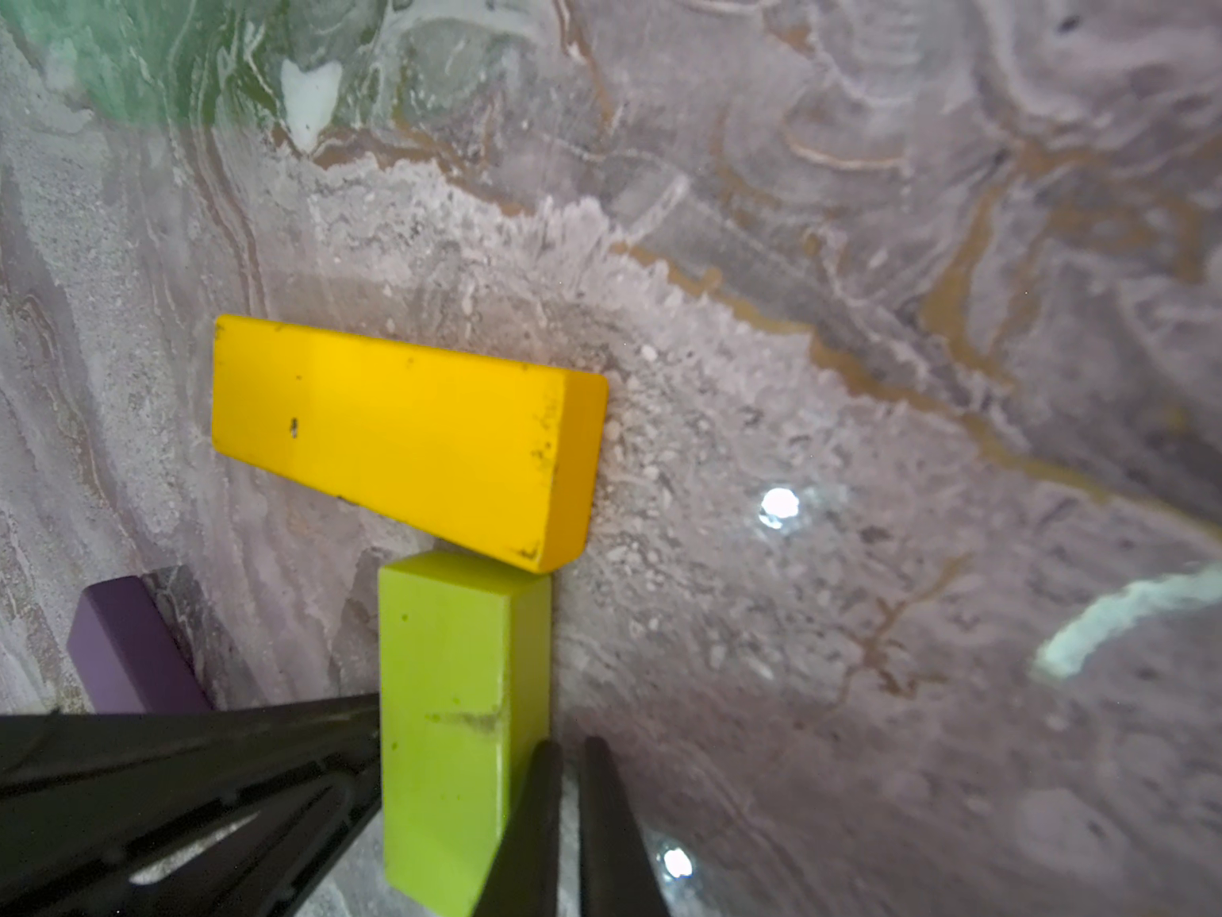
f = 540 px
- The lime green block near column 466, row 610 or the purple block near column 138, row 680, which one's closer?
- the lime green block
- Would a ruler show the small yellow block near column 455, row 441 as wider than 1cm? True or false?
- true
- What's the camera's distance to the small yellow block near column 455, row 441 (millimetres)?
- 88mm
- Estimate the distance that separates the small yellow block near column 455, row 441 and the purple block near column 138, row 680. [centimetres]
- 14.0cm
